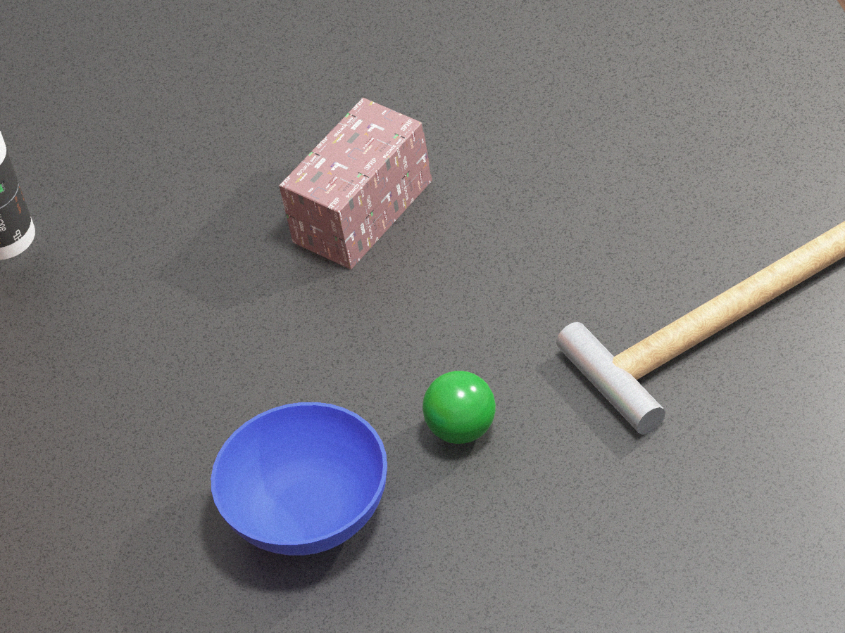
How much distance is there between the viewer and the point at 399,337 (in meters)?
2.025

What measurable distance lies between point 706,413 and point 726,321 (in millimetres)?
83

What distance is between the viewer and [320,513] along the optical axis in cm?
191.5

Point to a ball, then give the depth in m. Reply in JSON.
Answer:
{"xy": [458, 407], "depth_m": 1.906}

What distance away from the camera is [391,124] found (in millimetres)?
2084

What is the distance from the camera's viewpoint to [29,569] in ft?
6.296

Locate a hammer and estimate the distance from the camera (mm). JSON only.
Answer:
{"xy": [689, 330], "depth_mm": 1963}

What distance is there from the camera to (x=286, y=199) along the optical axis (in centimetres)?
206.3

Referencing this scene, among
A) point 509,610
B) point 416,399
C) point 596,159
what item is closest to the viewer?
point 509,610

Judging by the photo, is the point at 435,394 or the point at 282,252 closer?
the point at 435,394

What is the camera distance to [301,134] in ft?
7.192

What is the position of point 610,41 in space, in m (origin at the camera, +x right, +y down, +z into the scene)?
(0.168, -0.245, 2.220)

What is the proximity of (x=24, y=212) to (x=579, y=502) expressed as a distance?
22.12 inches

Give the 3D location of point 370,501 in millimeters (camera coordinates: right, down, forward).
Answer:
(-40, 141, 1899)

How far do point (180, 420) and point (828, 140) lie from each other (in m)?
0.597

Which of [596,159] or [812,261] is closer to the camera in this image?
[812,261]

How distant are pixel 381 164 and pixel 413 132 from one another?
1.73 inches

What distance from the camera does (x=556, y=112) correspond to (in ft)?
7.124

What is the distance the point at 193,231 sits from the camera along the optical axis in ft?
6.994
